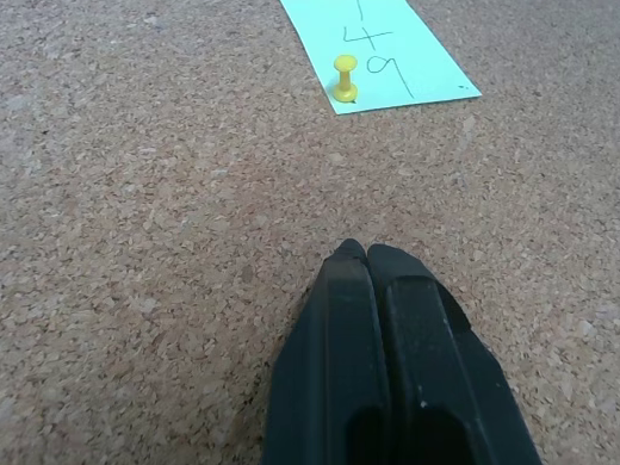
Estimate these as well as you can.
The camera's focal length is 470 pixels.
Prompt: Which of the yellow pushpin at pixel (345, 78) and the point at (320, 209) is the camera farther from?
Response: The yellow pushpin at pixel (345, 78) lies farther out.

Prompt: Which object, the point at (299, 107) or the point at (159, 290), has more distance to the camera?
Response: The farther one is the point at (299, 107).

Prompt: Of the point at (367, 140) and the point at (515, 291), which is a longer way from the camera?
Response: The more distant is the point at (367, 140).

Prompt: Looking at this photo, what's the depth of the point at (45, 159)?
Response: It's 0.118 meters away.

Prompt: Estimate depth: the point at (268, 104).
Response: 0.139 meters.

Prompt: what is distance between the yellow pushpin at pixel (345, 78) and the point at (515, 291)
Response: They're about 0.076 meters apart.

